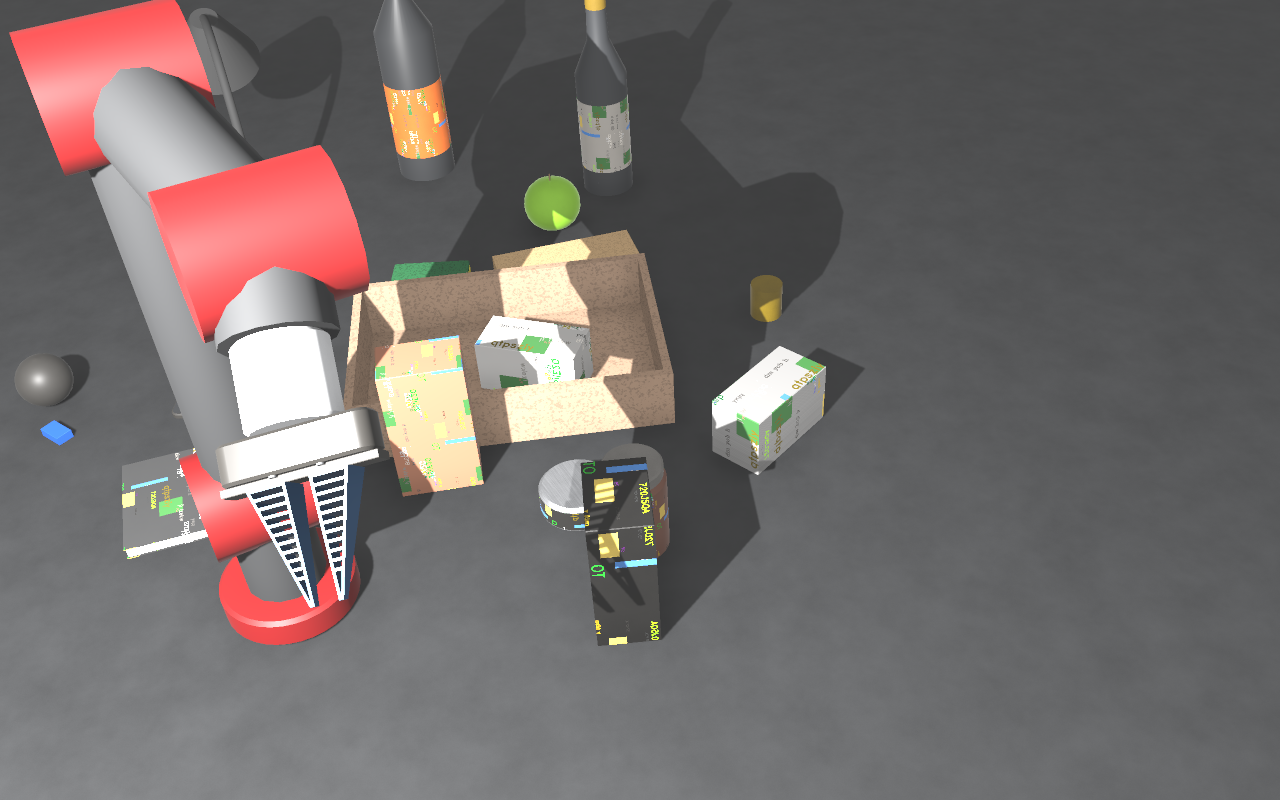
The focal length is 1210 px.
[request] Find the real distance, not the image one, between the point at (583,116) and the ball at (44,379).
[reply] It's about 0.82 meters.
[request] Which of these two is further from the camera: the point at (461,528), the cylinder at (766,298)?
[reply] Probably the cylinder at (766,298).
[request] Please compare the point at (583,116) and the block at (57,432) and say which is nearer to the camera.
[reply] Pretty sure it's the block at (57,432).
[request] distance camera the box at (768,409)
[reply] The camera is 1.34 meters from the box at (768,409).
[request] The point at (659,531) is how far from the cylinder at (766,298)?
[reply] My estimate is 0.44 meters.
